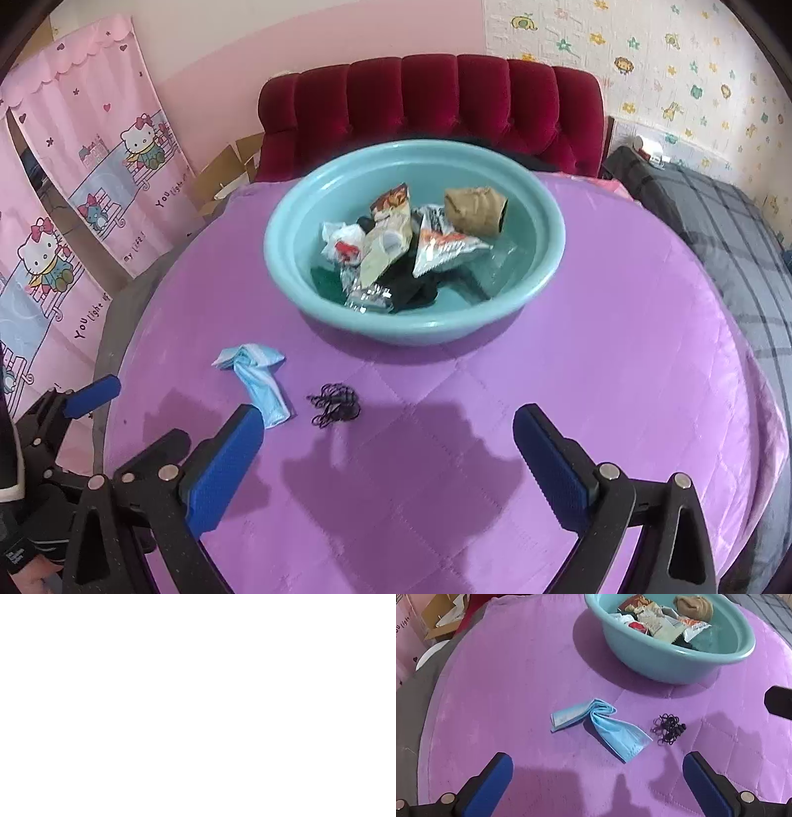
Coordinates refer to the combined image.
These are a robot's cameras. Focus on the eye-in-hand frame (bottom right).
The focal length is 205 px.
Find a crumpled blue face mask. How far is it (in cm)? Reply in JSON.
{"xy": [600, 726], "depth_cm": 20.8}
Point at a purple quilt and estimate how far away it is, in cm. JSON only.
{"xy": [540, 651], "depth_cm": 31.0}
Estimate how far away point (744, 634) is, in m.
0.243
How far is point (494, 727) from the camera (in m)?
0.230
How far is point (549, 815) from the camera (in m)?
0.178
